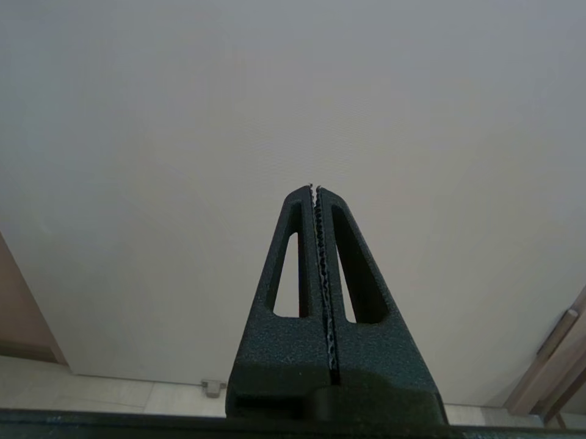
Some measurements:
3D dist the small doorstop near (212, 387) to pixel (115, 398): 7.8 in.
closer: pixel (550, 243) or pixel (115, 398): Pixel (550, 243).
depth difference (the small doorstop near (212, 387) farther than pixel (579, 75)): 14.3 in.
pixel (33, 25) depth: 16.7 in.
